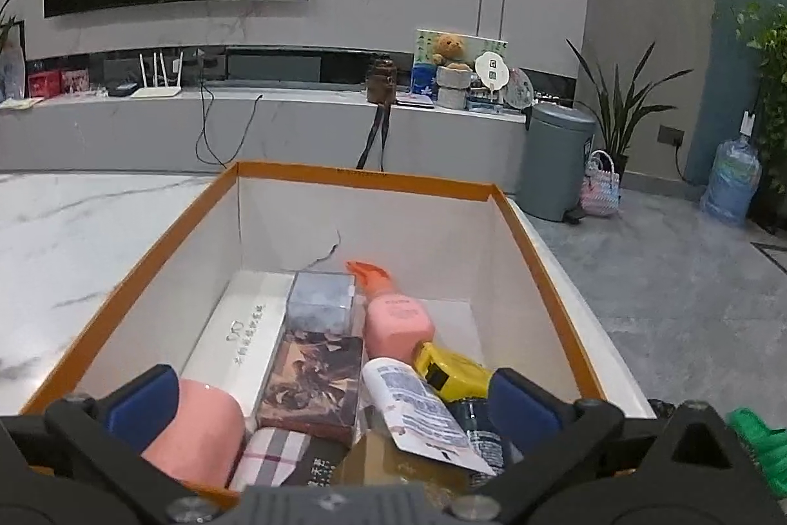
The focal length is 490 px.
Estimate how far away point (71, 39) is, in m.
1.862
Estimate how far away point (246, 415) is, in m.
0.264
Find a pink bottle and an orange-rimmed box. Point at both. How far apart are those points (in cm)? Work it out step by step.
Pink bottle: pixel (398, 323), depth ≈ 32.9 cm
Orange-rimmed box: pixel (456, 244), depth ≈ 40.2 cm
Gap across the image ≈ 8.1 cm
Depth gap = 40.2 - 32.9 = 7.3 cm
Straight-line distance = sqrt(gap across the image^2 + depth gap^2) = sqrt(8.1^2 + 7.3^2) = 10.9 cm
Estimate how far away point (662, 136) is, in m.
1.972
